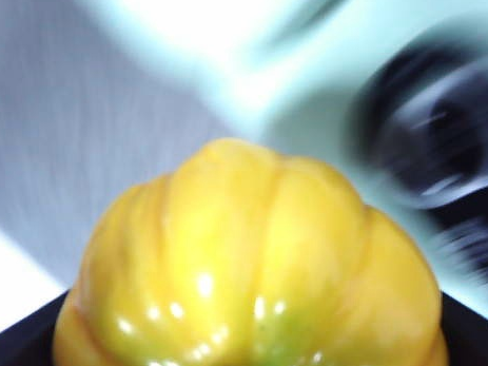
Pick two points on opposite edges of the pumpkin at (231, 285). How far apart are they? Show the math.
True span: about 6.8 cm
Edge pixels: (75, 285), (436, 285)
Apparent span = 436 - 75 = 361 px
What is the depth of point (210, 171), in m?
0.09
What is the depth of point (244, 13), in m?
0.14
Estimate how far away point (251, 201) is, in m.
0.09
